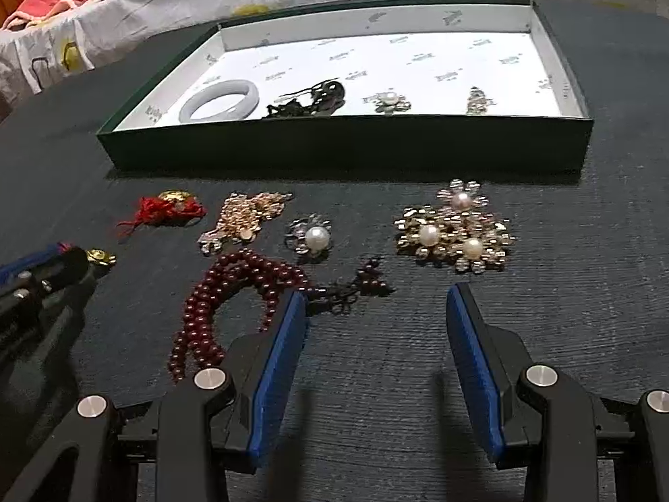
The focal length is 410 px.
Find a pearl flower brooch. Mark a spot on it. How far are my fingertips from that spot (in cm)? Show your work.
Where the fingertips would meet: at (379, 309), depth ≈ 12.9 cm
Pearl flower brooch: at (454, 232), depth ≈ 17.6 cm
Forward = object depth - fingertip depth = 17.6 - 12.9 = 4.7 cm
Right of the fingertips ≈ 3.3 cm
Down from the fingertips ≈ -2.1 cm
Straight-line distance = √(forward² + right² + down²) = √(4.7² + 3.3² + (-2.1)²) = 6.1 cm
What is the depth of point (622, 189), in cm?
19.3
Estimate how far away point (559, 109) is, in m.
0.249
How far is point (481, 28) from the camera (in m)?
0.355
